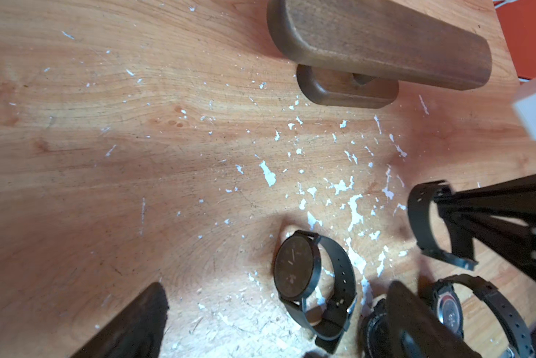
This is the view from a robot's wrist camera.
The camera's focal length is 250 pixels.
The forward offset of the watch near (298, 259) from the gripper's fingertips along the approach axis is 2 inches.
Relative to the end effector, the watch near (298, 259) falls on the right.
